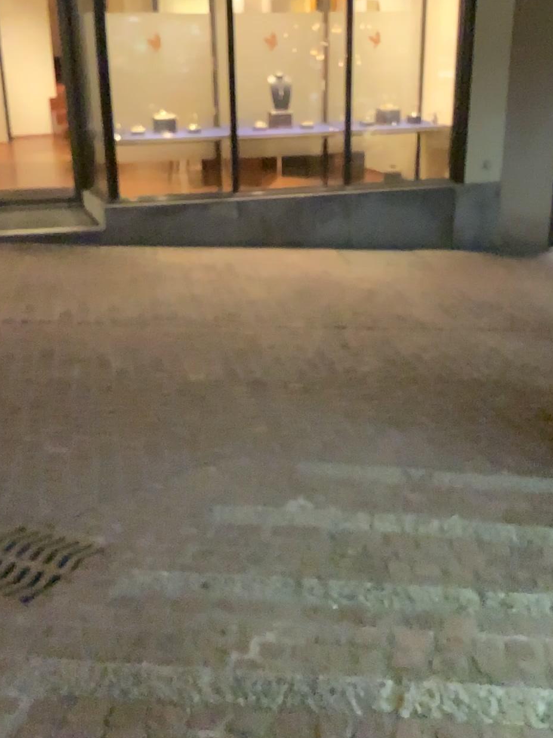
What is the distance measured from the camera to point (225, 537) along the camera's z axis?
3.47 meters

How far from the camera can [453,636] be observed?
272cm

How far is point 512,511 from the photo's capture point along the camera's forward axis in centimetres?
379

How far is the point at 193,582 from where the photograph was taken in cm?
311

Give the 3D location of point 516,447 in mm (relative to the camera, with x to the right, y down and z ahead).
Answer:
(1165, 385, 4634)

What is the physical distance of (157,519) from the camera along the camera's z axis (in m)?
3.62

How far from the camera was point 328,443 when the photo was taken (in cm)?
456

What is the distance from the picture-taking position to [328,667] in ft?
8.39

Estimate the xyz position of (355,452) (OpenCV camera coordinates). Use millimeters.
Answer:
(366, 390, 4464)

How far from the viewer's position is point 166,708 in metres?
2.37

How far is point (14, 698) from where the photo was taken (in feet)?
7.95

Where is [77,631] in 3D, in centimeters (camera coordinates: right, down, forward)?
(-57, 76, 278)
